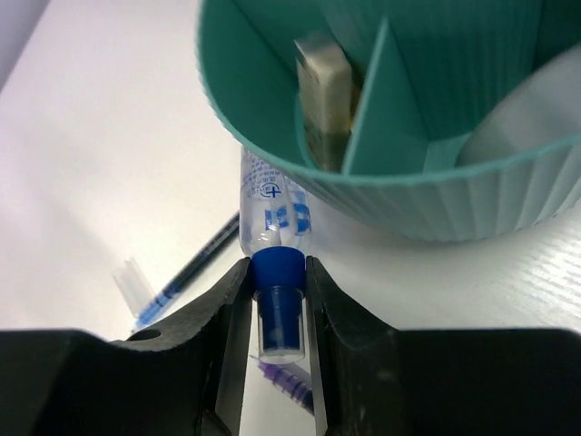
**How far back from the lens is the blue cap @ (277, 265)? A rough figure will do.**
13 cm.

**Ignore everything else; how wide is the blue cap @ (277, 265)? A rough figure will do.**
2 cm.

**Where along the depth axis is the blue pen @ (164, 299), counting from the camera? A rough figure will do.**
22 cm.

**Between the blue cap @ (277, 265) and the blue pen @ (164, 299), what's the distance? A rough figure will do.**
12 cm.

